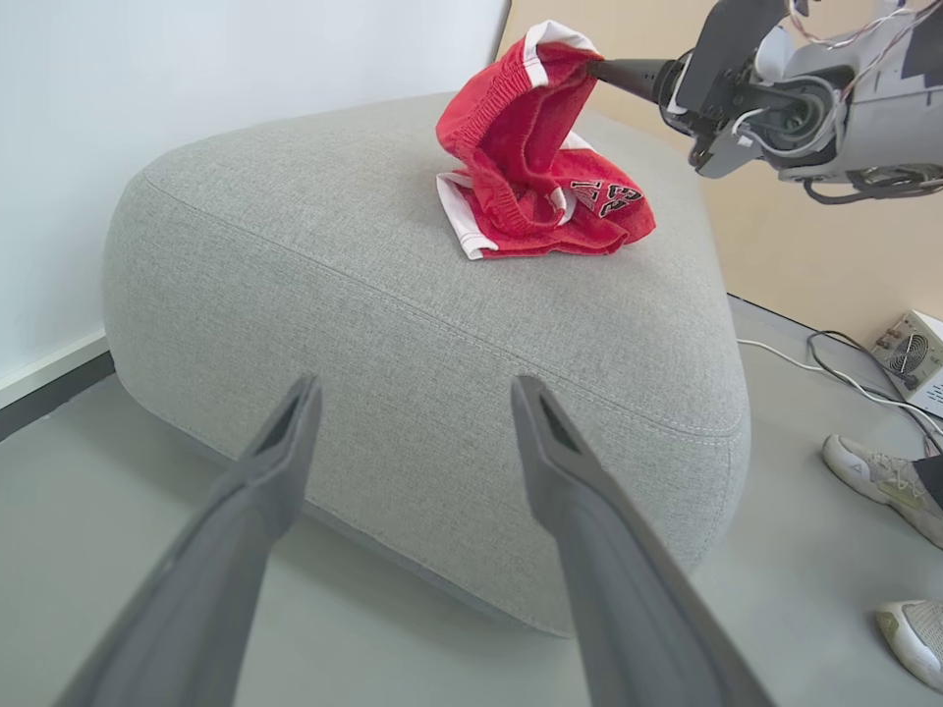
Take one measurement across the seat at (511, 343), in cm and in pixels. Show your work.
True span ≈ 50.5 cm
Edges: (166, 154), (747, 472)
Span in the image = √((747 − 166)² + (472 − 154)²) = 662 px
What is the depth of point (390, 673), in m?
0.436
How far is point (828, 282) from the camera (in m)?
1.250
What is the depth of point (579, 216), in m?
0.392
